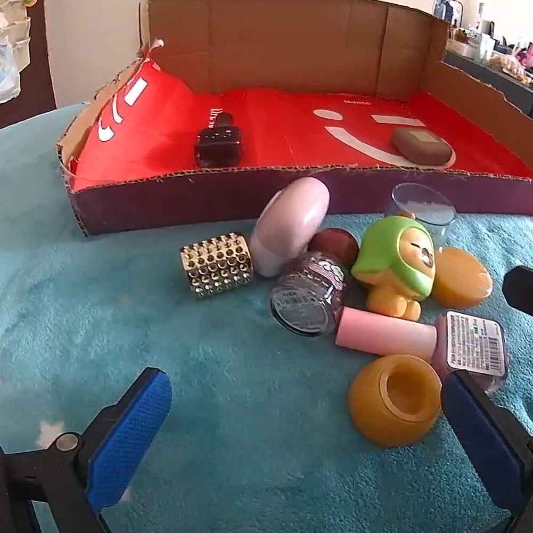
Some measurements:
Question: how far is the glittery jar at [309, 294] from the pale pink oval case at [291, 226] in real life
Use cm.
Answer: 3 cm

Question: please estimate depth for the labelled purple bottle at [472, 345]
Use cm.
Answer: 12 cm

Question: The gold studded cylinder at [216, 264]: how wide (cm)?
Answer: 3 cm

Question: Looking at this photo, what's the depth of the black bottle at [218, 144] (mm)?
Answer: 212 mm

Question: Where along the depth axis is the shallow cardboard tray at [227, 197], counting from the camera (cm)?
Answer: 17 cm

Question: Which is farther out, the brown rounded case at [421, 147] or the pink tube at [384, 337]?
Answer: the brown rounded case

